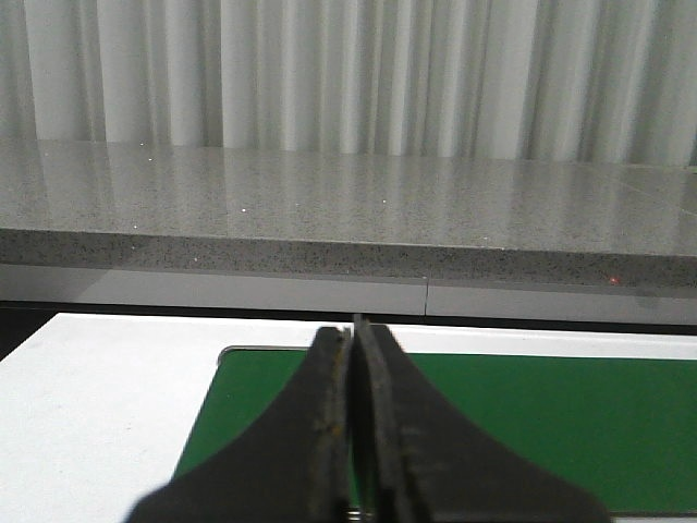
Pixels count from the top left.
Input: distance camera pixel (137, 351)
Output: approximately 53.4cm
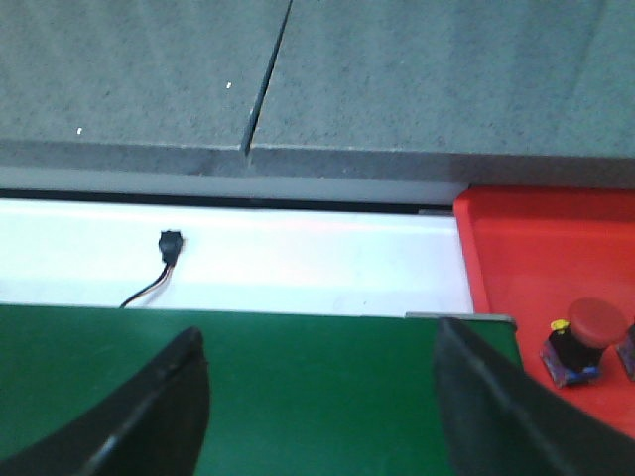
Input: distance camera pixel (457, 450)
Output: approximately 9.4cm
